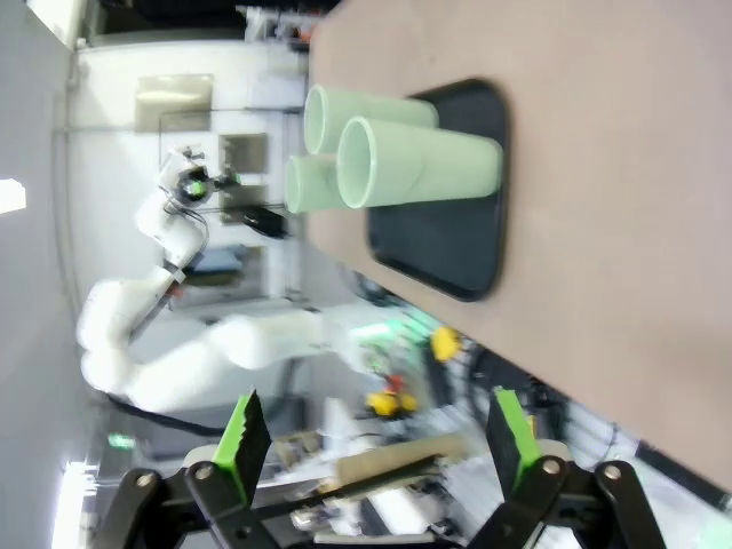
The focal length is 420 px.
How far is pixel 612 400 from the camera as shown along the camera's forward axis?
12.42 inches

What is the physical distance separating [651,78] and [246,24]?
176.05 inches

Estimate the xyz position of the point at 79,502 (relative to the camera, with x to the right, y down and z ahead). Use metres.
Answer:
(-2.644, 1.966, 2.719)

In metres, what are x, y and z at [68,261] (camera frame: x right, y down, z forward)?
(-2.961, -0.238, 3.295)

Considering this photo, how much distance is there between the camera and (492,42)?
39.7 cm

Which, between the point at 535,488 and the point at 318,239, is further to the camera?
the point at 318,239

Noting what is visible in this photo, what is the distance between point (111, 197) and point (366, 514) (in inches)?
151.44

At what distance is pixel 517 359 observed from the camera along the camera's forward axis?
0.43 metres

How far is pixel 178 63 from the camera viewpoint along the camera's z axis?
347.1 centimetres

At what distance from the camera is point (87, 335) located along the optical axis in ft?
2.60

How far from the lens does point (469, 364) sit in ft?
2.33

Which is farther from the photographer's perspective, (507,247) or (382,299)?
(382,299)

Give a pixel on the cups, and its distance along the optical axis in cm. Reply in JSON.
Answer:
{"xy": [416, 160], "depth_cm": 36.1}

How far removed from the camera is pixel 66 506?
2.50 metres

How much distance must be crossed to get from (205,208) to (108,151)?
120.6 centimetres

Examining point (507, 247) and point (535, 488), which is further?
point (507, 247)

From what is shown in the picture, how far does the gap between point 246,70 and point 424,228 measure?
406.1 centimetres

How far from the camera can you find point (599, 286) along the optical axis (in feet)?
1.06
